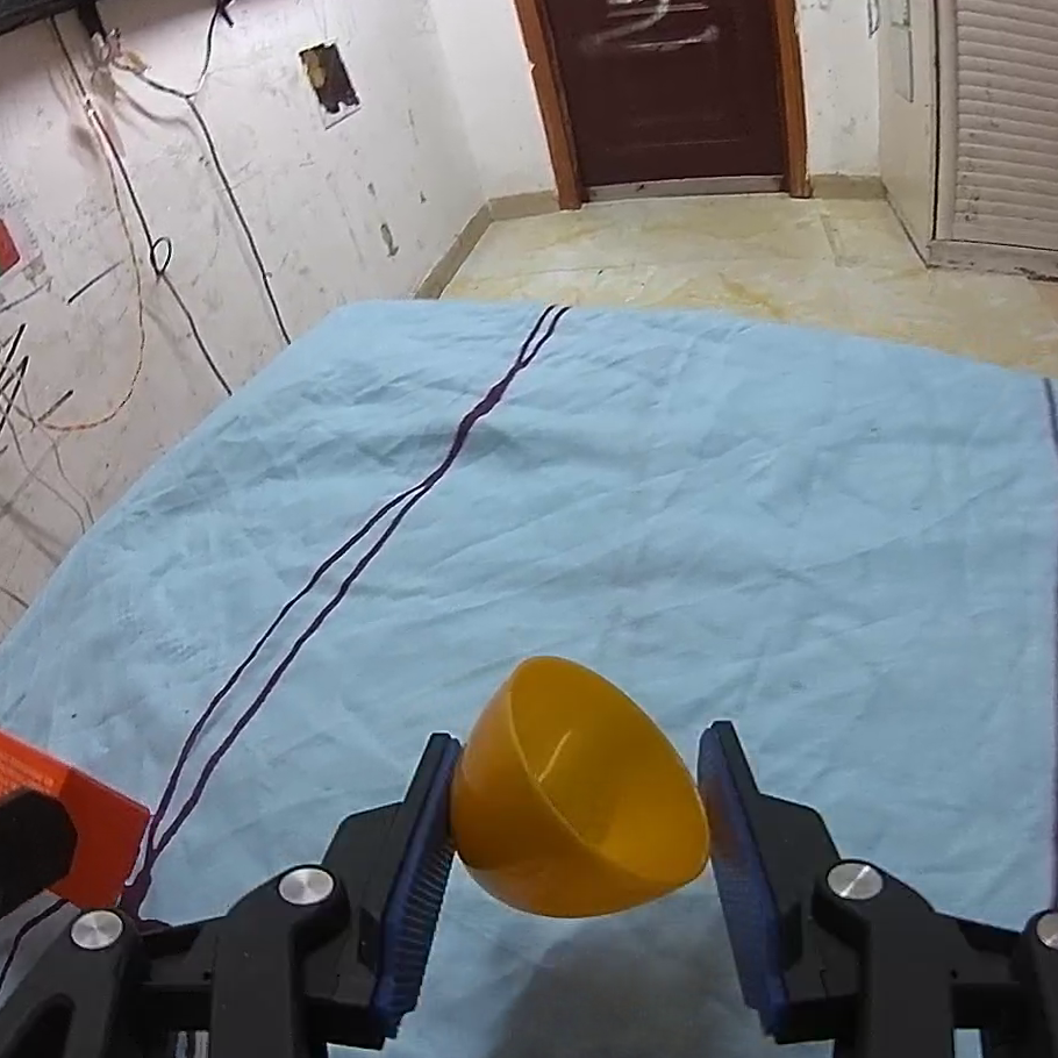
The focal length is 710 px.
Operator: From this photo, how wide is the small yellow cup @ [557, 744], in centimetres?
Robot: 3.6 centimetres or so.
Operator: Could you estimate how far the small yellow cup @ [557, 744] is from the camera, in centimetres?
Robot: Approximately 10.4 centimetres.
